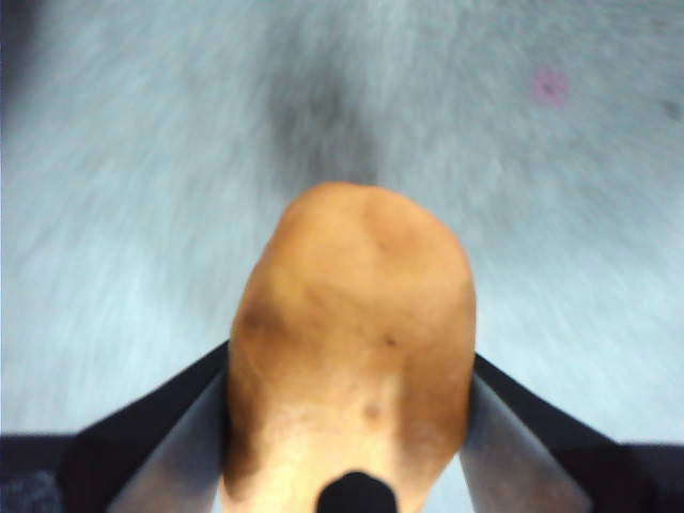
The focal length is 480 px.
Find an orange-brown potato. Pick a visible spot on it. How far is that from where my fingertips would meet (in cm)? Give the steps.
Where the fingertips would meet: pixel (350, 347), depth ≈ 13.4 cm
Orange-brown potato: pixel (353, 337), depth ≈ 8.4 cm
Ahead = object depth - fingertip depth = 8.4 - 13.4 = -5.0 cm
Right of the fingertips ≈ 0.1 cm
Down from the fingertips ≈ -1.1 cm
Straight-line distance = √(ahead² + right² + down²) = √((-5.0)² + 0.1² + (-1.1)²) = 5.1 cm
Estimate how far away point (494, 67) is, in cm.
14.0
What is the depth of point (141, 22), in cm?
13.7
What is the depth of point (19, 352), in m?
0.175
